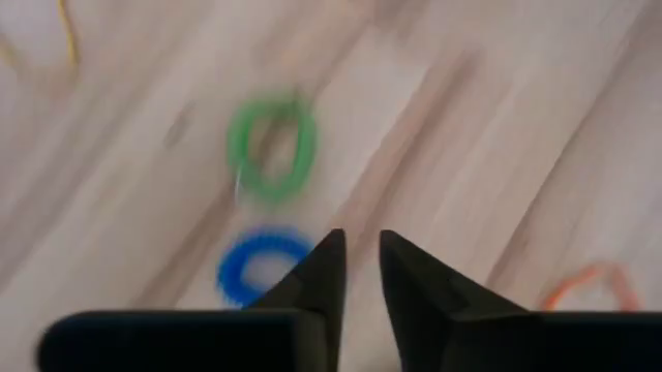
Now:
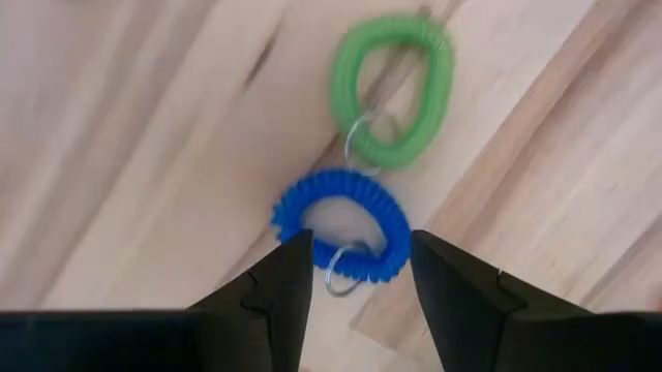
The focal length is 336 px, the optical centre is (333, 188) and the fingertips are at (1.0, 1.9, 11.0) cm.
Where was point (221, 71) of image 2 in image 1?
[148, 136]
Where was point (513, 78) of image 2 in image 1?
[370, 128]
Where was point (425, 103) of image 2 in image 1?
[299, 149]
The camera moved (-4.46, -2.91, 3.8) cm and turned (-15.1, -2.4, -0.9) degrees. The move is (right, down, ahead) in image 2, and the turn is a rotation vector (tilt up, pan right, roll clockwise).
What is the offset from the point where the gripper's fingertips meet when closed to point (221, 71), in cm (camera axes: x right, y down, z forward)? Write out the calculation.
In image 1: (148, 136)
Lens distortion: small
Corrected for the turn = (148, 136) rotated by (15.1, 2.4, 0.9) degrees = (154, 38)
Parallax in x = 154 - 221 = -67 px
Pixels from centre = 154 - 333 = -179 px
Depth = (focal length * move right - pixels from centre * move ahead) / parallax = (336 * (-4.46) - (-179) * 3.8) / (-67) = (-1498.56 - (-680.2)) / (-67) = -818.36 / (-67) = 12.2 cm
Right of the camera = (x - centre x) * depth / focal length = (221 - 333) * 12.2 / 336 = -4.1 cm
Down from the camera = (y - centre y) * depth / focal length = (71 - 188) * 12.2 / 336 = -4.2 cm
Offset = (right, down, depth) - fingertips = (-4.1, -4.2, 12.2) - (1.0, 1.9, 11.0) = (-5.1, -6.1, 1.2) cm
Is that point where the fingertips would close? no
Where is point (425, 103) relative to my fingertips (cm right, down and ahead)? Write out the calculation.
In image 1: (299, 149)
Lens distortion: small
Corrected for the turn = (299, 149) rotated by (15.1, 2.4, 0.9) degrees = (313, 54)
Parallax in x = 313 - 425 = -112 px
Pixels from centre = 313 - 333 = -20 px
Depth = (focal length * move right - pixels from centre * move ahead) / parallax = (336 * (-4.46) - (-20) * 3.8) / (-112) = (-1498.56 - (-76)) / (-112) = -1422.56 / (-112) = 12.7 cm
Right of the camera = (x - centre x) * depth / focal length = (425 - 333) * 12.7 / 336 = 3.5 cm
Down from the camera = (y - centre y) * depth / focal length = (103 - 188) * 12.7 / 336 = -3.2 cm
Offset = (right, down, depth) - fingertips = (3.5, -3.2, 12.7) - (1.0, 1.9, 11.0) = (2.5, -5.1, 1.7) cm
Is that point where the fingertips would close? no
